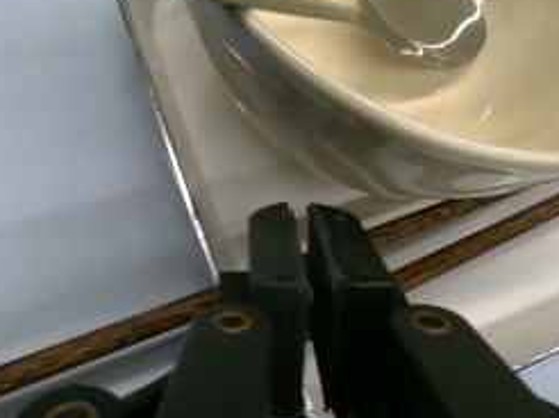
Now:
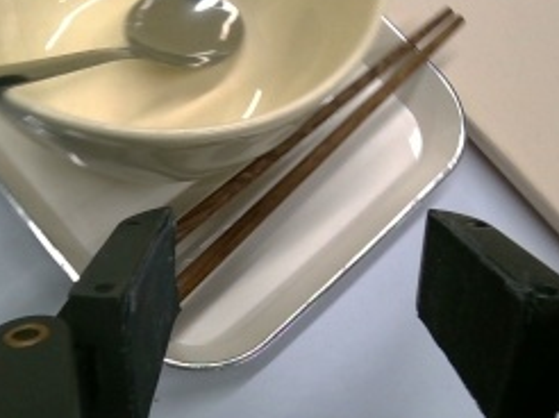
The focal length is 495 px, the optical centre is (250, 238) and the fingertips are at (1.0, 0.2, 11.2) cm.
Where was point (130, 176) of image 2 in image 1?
[311, 161]
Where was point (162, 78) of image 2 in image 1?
[374, 63]
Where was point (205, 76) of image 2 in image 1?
[424, 78]
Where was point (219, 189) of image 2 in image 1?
[404, 217]
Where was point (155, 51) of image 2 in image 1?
[385, 25]
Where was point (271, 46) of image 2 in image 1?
[515, 69]
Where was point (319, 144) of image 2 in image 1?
[536, 204]
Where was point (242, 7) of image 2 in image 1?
[487, 12]
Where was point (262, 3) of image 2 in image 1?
[519, 17]
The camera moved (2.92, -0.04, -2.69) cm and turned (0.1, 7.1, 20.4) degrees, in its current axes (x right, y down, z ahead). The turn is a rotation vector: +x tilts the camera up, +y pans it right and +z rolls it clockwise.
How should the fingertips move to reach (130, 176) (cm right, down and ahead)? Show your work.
Match in image 1: (311, 161)
Lens distortion: small
With the camera's turn undone = (311, 161) rotated by (-0.1, -7.1, -20.4) degrees = (220, 157)
Shift in x = 220 − 130 = 90 px
Pixels from centre = 220 − 250 = -30 px
Depth = (focal length × move right − pixels from centre × move ahead) / shift = (495 × 2.92 − (-30) × (-2.69)) / 90 = (1445.4 − 80.7) / 90 = 1364.7 / 90 = 15.2 cm
Right of the camera = (x − centre x) × depth / focal length = (130 − 250) × 15.2 / 495 = -3.7 cm
Down from the camera = (y − centre y) × depth / focal length = (176 − 238) × 15.2 / 495 = -1.9 cm
Offset = (right, down, depth) − fingertips = (-3.7, -1.9, 15.2) − (1.0, 0.2, 11.2) = (-4.7, -2.1, 4.0) cm
Between the fingers? no
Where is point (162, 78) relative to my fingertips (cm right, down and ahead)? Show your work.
Match in image 1: (374, 63)
Lens distortion: small
With the camera's turn undone = (374, 63) rotated by (-0.1, -7.1, -20.4) degrees = (245, 46)
Shift in x = 245 − 162 = 83 px
Pixels from centre = 245 − 250 = -5 px
Depth = (focal length × move right − pixels from centre × move ahead) / shift = (495 × 2.92 − (-5) × (-2.69)) / 83 = (1445.4 − 13.45) / 83 = 1431.95 / 83 = 17.3 cm
Right of the camera = (x − centre x) × depth / focal length = (162 − 250) × 17.3 / 495 = -3.1 cm
Down from the camera = (y − centre y) × depth / focal length = (78 − 238) × 17.3 / 495 = -5.6 cm
Offset = (right, down, depth) − fingertips = (-3.1, -5.6, 17.3) − (1.0, 0.2, 11.2) = (-4.1, -5.8, 6.1) cm
Between the fingers? no
